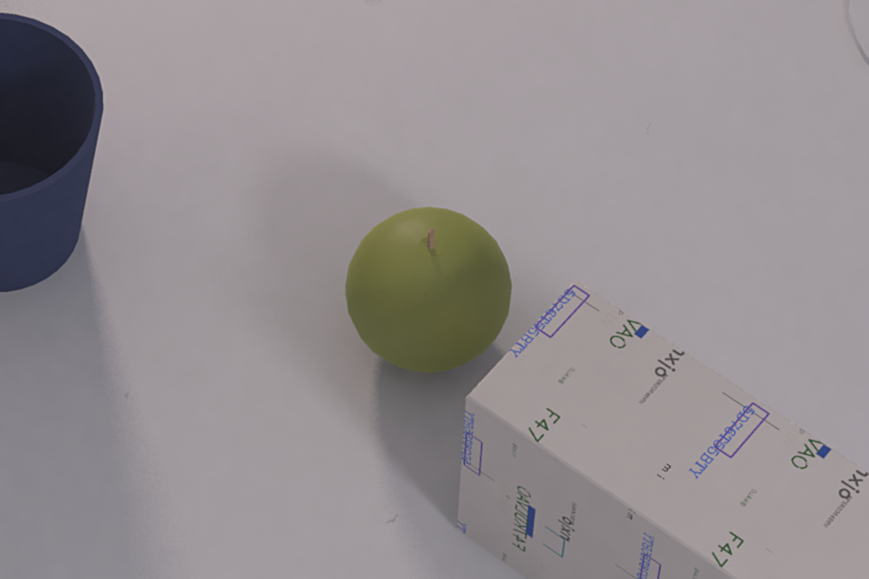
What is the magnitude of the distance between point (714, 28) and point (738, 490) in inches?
11.60

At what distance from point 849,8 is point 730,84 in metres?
0.065

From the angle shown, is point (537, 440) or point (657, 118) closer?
point (537, 440)

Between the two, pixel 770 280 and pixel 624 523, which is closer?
pixel 624 523

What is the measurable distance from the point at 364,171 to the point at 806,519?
10.99 inches

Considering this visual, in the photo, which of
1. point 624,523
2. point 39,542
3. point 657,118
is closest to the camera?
point 624,523

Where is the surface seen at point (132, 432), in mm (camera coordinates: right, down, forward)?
(-115, 55, 1237)

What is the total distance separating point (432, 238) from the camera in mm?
1211

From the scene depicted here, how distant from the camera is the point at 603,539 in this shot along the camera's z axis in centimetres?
114.5

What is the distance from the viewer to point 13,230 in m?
1.222

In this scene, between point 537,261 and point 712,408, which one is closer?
point 712,408

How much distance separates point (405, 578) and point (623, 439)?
121 millimetres

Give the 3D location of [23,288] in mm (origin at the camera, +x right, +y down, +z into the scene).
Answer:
(-161, -1, 1272)

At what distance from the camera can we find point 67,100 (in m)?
1.260

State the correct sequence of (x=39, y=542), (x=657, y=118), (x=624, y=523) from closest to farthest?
(x=624, y=523)
(x=39, y=542)
(x=657, y=118)

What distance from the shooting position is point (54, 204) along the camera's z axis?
122.2cm

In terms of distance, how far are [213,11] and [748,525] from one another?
0.368 metres

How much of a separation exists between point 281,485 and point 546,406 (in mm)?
136

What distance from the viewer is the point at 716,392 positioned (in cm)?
114.2

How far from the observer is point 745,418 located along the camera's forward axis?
113.7cm

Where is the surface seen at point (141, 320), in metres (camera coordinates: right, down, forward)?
(-0.114, 0.012, 1.266)

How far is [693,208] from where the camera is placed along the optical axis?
1.303m

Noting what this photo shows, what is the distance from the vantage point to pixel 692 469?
3.690 feet
